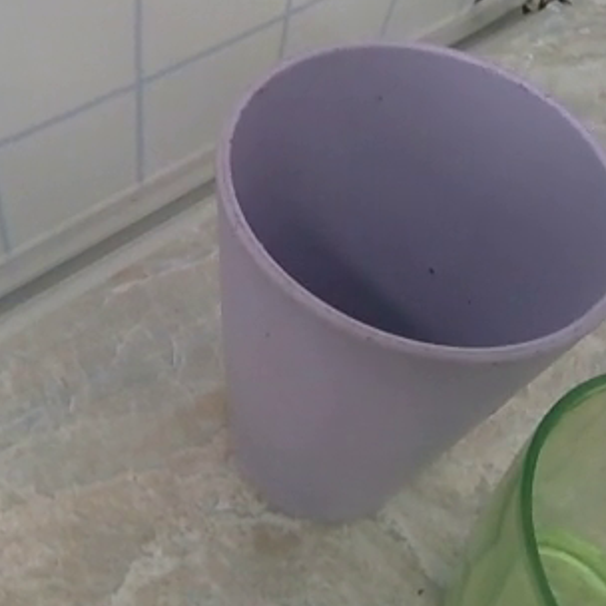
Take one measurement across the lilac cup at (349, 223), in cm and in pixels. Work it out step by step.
Physical span ≈ 8.2 cm
Edges: (245, 99), (499, 404)
Span in the image = √((499 − 245)² + (404 − 99)²) = 397 px
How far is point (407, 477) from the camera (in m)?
0.206
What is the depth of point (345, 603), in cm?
22.8
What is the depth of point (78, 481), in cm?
24.2
